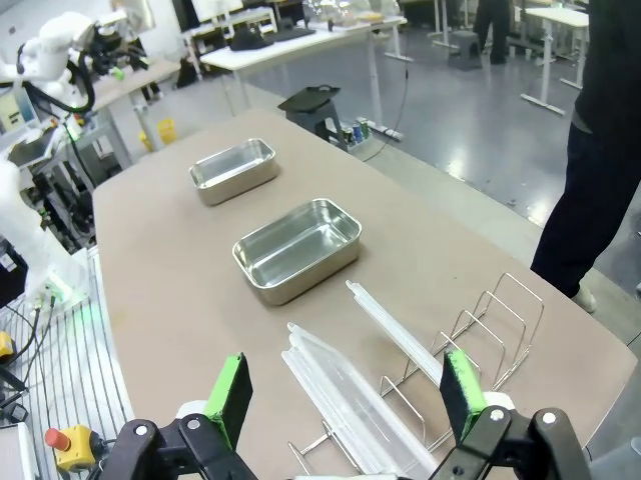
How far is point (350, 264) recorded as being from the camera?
56.6 centimetres

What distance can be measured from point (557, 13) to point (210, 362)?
3.490 m

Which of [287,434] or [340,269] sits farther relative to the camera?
[340,269]

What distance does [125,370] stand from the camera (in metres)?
0.489

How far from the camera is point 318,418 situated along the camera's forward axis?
1.318ft

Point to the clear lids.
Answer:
(346, 405)

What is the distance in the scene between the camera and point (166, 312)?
56.1 cm

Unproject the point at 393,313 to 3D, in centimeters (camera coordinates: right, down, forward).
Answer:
(9.9, 8.8, 48.8)

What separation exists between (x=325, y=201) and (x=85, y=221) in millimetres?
2409

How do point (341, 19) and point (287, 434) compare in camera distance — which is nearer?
point (287, 434)

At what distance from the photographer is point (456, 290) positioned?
1.623 feet

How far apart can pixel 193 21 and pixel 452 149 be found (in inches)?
184.57

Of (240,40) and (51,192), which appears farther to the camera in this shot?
(51,192)

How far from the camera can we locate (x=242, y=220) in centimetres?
69.5

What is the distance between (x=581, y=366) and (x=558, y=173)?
215.3 cm

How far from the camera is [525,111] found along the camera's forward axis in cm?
262.8

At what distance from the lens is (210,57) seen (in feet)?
6.176

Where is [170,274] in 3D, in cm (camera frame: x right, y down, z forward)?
(-27.5, 4.5, 62.5)
